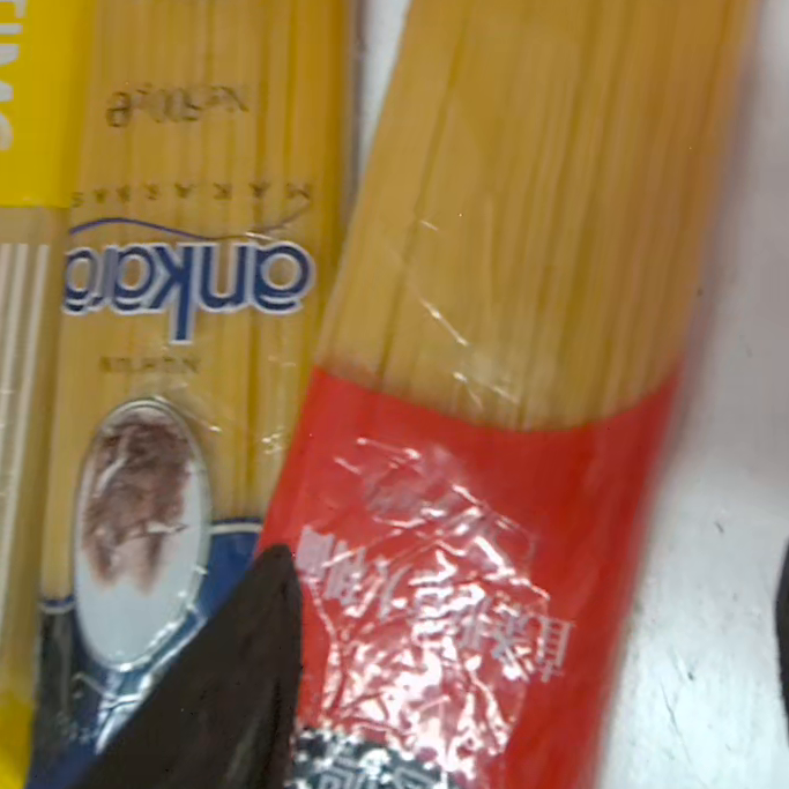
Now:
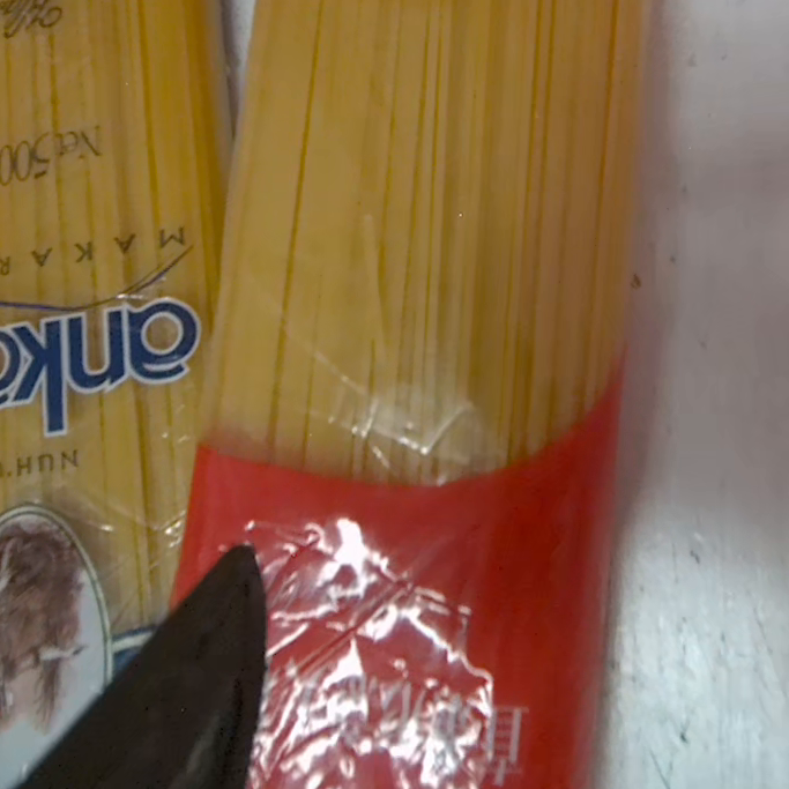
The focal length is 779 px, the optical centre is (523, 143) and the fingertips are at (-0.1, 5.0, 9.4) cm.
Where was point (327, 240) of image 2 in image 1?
[450, 215]
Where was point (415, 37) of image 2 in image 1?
[547, 59]
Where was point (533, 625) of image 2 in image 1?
[588, 558]
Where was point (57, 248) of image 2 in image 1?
[198, 185]
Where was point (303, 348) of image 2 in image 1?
[418, 301]
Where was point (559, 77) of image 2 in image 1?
[664, 112]
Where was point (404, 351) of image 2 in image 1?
[507, 317]
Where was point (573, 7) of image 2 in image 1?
[683, 55]
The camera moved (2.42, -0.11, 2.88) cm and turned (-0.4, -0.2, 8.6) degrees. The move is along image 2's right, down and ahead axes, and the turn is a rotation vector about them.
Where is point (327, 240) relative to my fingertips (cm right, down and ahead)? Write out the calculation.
In image 1: (450, 215)
Lens distortion: small
Corrected for the turn = (450, 215) rotated by (0.4, 0.2, -8.6) degrees = (464, 219)
Shift in x = 464 - 327 = 137 px
Pixels from centre = 464 - 523 = -59 px
Depth = (focal length * move right - pixels from centre * move ahead) / shift = (779 * 2.42 - (-59) * 2.88) / 137 = (1885.18 - (-169.92)) / 137 = 2055.1 / 137 = 15.0 cm
Right of the camera = (x - centre x) * depth / focal length = (327 - 523) * 15.0 / 779 = -3.8 cm
Down from the camera = (y - centre y) * depth / focal length = (240 - 143) * 15.0 / 779 = 1.9 cm
From the fingertips = (right, down, depth) - fingertips = (-3.8, 1.9, 15.0) - (-0.1, 5.0, 9.4) = (-3.7, -3.1, 5.6) cm
Between the fingers? no
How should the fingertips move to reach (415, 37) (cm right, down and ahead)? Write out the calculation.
In image 1: (547, 59)
Lens distortion: small
Corrected for the turn = (547, 59) rotated by (0.4, 0.2, -8.6) degrees = (536, 51)
Shift in x = 536 - 415 = 121 px
Pixels from centre = 536 - 523 = 13 px
Depth = (focal length * move right - pixels from centre * move ahead) / shift = (779 * 2.42 - 13 * 2.88) / 121 = (1885.18 - 37.44) / 121 = 1847.74 / 121 = 15.3 cm
Right of the camera = (x - centre x) * depth / focal length = (415 - 523) * 15.3 / 779 = -2.1 cm
Down from the camera = (y - centre y) * depth / focal length = (37 - 143) * 15.3 / 779 = -2.1 cm
From the fingertips = (right, down, depth) - fingertips = (-2.1, -2.1, 15.3) - (-0.1, 5.0, 9.4) = (-2.0, -7.1, 5.9) cm
Between the fingers? no
